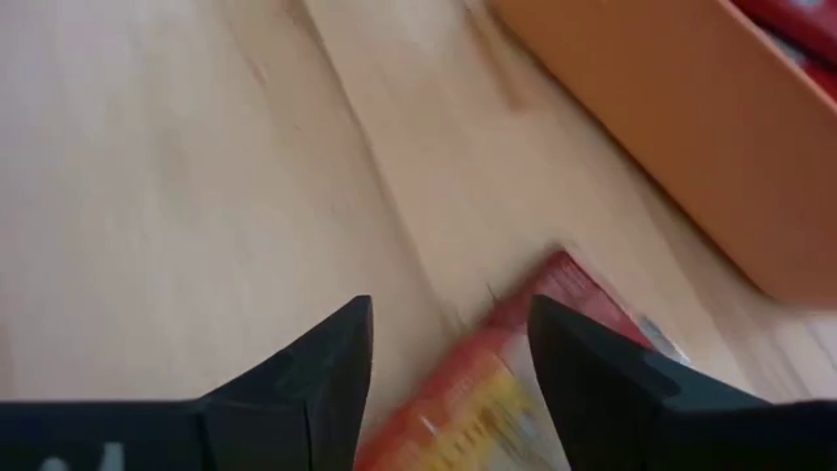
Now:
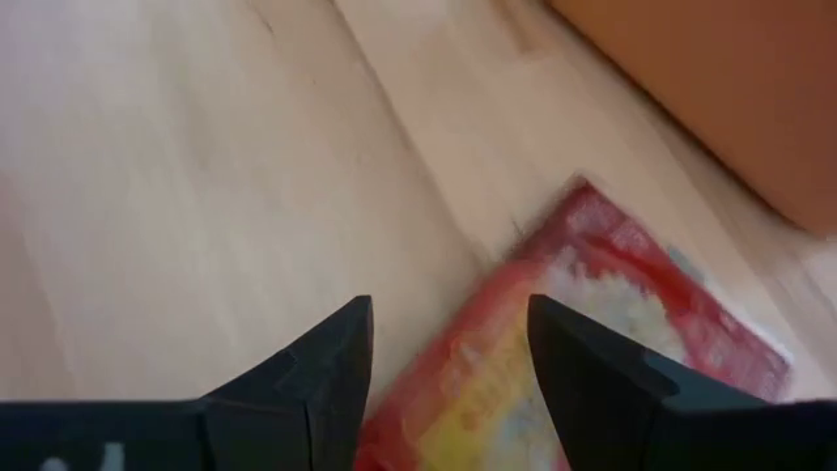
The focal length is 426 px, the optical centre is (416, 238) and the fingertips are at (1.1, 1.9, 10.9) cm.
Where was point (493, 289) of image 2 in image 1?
[463, 353]
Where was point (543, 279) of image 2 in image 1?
[513, 347]
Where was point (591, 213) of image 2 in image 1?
[565, 281]
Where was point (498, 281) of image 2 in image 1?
[469, 346]
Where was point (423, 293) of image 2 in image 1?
[391, 352]
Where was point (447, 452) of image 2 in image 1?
out of view
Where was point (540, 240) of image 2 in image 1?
[514, 306]
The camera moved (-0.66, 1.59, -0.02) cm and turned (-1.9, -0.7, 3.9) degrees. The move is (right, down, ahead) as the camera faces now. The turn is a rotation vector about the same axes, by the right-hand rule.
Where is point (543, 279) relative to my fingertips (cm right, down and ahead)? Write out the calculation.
In image 1: (513, 347)
Lens distortion: small
Corrected for the turn = (513, 347) rotated by (1.9, 0.7, -3.9) degrees = (524, 325)
Disparity in y = 325 - 279 = 46 px
Pixels from centre = 325 - 238 = 87 px
Depth = (focal length × move down - pixels from centre × move ahead) / disparity = (426 × 1.59 - 87 × (-0.02)) / 46 = (677.34 - (-1.74)) / 46 = 679.08 / 46 = 14.8 cm
Right of the camera = (x - centre x) × depth / focal length = (543 - 416) × 14.8 / 426 = 4.4 cm
Down from the camera = (y - centre y) × depth / focal length = (279 - 238) × 14.8 / 426 = 1.4 cm
From the fingertips = (right, down, depth) - fingertips = (4.4, 1.4, 14.8) - (1.1, 1.9, 10.9) = (3.3, -0.5, 3.9) cm
Is that point where the fingertips would close? no
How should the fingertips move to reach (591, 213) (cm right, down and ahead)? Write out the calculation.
In image 1: (565, 281)
Lens distortion: small
Corrected for the turn = (565, 281) rotated by (1.9, 0.7, -3.9) degrees = (573, 257)
Disparity in y = 257 - 213 = 44 px
Pixels from centre = 257 - 238 = 19 px
Depth = (focal length × move down - pixels from centre × move ahead) / disparity = (426 × 1.59 - 19 × (-0.02)) / 44 = (677.34 - (-0.38)) / 44 = 677.72 / 44 = 15.4 cm
Right of the camera = (x - centre x) × depth / focal length = (591 - 416) × 15.4 / 426 = 6.3 cm
Down from the camera = (y - centre y) × depth / focal length = (213 - 238) × 15.4 / 426 = -0.9 cm
From the fingertips = (right, down, depth) - fingertips = (6.3, -0.9, 15.4) - (1.1, 1.9, 10.9) = (5.2, -2.8, 4.5) cm
Is that point where the fingertips would close? no
